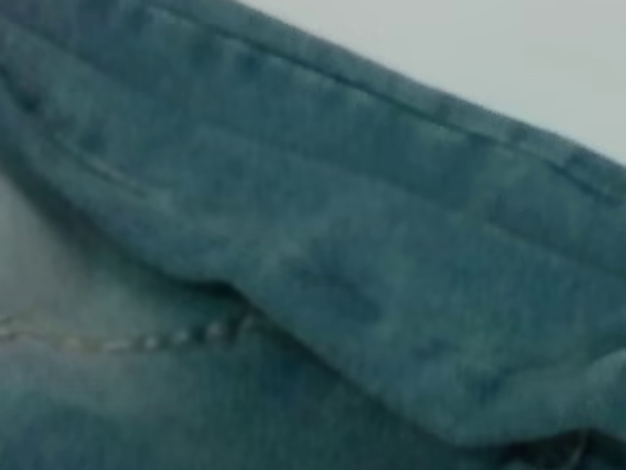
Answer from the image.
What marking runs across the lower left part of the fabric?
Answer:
A line of light, raised stitching
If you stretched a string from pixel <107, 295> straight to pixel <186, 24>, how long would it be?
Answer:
10.9 centimeters
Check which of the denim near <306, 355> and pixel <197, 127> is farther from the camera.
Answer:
Pixel <197, 127>
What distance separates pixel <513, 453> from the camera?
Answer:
26.7 centimeters
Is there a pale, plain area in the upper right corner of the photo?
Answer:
Yes, the upper right corner is a plain pale grey.
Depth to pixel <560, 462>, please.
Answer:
25.9 centimeters
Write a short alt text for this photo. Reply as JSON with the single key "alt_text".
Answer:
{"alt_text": "Blurry close-up of folded blue denim fabric against a pale grey surface"}
